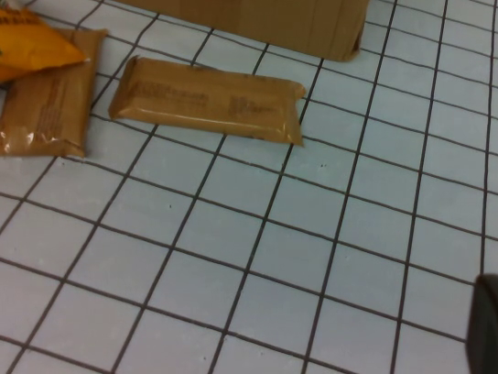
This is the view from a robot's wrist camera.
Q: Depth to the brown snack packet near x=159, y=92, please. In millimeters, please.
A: around 394 mm
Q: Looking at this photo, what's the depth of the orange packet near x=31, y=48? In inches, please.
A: around 14.7 in
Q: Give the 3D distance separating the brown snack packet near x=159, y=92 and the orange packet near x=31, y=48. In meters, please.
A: around 0.086 m
